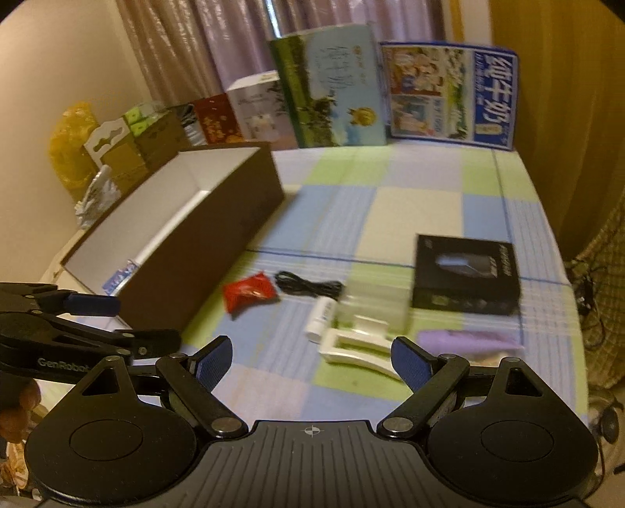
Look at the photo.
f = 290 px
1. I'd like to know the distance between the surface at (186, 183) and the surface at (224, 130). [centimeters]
I'd say 18.5 centimeters.
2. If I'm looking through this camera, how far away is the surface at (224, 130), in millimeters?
I'd estimate 649 millimeters.
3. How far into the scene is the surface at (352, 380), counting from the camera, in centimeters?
27.9 centimeters or so.
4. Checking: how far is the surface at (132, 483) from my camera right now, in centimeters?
I'd say 3.4 centimeters.
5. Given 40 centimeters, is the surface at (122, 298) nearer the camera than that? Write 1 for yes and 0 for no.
1
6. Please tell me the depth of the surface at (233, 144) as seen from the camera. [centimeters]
Its depth is about 46.6 centimeters.
